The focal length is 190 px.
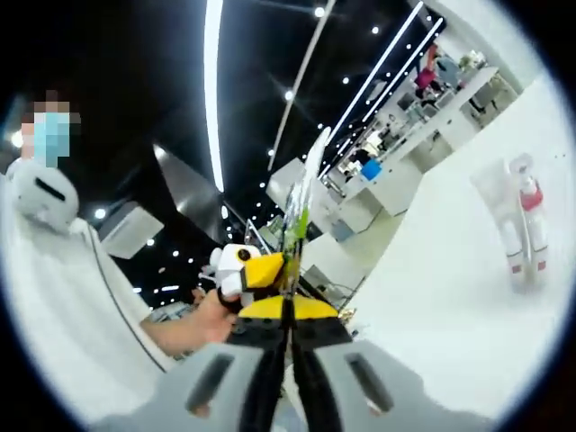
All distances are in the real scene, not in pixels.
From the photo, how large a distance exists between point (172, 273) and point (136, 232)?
3027 mm

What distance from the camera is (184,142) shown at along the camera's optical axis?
2.17 metres

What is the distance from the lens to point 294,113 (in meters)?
3.55

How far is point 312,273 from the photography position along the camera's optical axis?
2.03m

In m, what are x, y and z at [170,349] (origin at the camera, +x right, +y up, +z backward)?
(-0.226, -0.257, -0.233)

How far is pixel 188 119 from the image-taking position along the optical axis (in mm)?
1923

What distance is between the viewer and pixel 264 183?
510.3cm

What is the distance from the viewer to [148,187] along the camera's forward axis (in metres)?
2.16

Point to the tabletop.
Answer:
[450,306]

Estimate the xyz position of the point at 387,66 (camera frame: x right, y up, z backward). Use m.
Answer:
(2.942, 4.454, -3.768)

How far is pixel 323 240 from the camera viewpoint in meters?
2.14

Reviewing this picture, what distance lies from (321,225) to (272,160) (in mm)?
1952

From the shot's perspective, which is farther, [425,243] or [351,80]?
[351,80]

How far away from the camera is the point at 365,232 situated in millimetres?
3506

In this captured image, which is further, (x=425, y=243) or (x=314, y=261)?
(x=314, y=261)

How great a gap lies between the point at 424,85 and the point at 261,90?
12.304ft

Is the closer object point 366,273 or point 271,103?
point 366,273

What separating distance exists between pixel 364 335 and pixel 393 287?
0.15 meters
